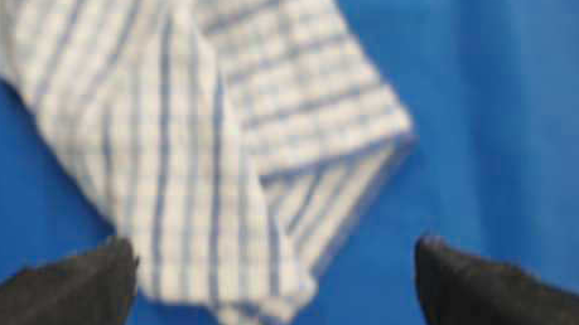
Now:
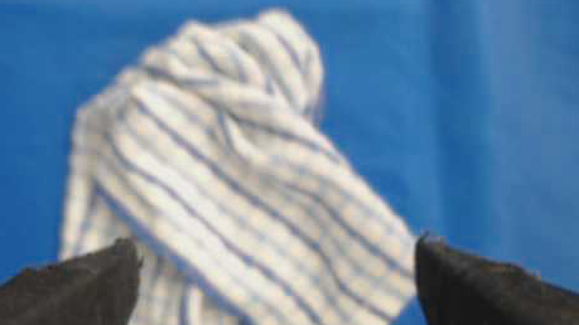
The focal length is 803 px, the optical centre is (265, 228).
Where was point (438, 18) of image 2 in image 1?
out of view
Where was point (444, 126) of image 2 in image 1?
[481, 117]
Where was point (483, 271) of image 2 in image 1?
on the gripper
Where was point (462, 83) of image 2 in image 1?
[498, 69]
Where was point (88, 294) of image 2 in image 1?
on the gripper
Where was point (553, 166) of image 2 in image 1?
out of view
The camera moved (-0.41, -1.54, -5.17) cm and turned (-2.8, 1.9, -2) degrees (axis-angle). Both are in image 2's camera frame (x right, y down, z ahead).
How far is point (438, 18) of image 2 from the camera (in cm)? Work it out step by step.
Match in image 1: out of view, so can't triangulate
Estimated depth ≈ 48.2 cm
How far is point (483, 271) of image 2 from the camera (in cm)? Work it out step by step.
Match in image 1: it moves with the camera, so can't triangulate
Estimated depth ≈ 13.5 cm
